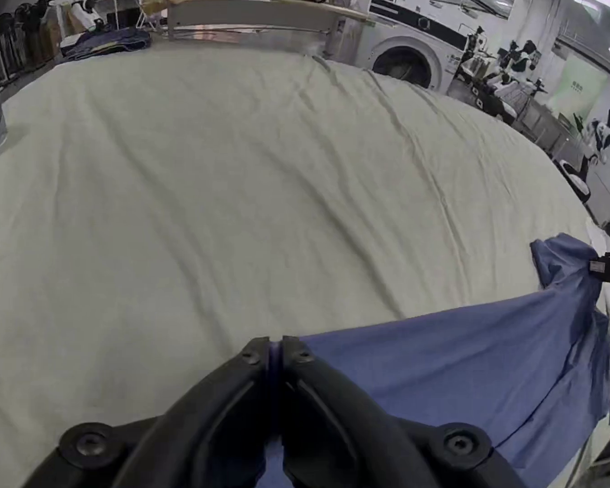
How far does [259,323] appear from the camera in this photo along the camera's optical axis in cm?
19.2

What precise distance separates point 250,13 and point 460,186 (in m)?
0.816

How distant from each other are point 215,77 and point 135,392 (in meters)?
0.519

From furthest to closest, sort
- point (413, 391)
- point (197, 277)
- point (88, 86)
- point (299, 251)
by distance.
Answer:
point (88, 86) → point (299, 251) → point (197, 277) → point (413, 391)

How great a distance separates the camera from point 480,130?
618 mm

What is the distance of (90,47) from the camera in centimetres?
40.5

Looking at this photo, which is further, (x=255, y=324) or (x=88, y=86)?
(x=88, y=86)

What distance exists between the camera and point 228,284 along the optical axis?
0.660 ft

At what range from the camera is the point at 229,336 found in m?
0.180

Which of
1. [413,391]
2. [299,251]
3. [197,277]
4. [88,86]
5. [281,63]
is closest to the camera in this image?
[413,391]

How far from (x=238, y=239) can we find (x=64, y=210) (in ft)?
0.625

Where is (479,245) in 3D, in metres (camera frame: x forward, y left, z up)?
(0.314, -0.246, -0.006)

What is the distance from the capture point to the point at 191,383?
0.153 m

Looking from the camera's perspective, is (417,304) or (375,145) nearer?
(417,304)

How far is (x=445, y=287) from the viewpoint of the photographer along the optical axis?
26.0 centimetres

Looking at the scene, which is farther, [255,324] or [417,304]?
[417,304]

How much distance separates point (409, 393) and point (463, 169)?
421 millimetres

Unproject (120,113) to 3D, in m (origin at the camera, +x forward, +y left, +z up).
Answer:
(0.285, 0.272, 0.195)

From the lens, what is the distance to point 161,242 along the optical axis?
0.662 feet

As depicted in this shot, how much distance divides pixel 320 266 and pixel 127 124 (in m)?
0.322

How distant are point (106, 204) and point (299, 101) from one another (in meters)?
0.359

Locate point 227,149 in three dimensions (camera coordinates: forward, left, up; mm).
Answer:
(289, 93, 115)

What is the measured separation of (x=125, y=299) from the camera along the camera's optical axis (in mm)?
167
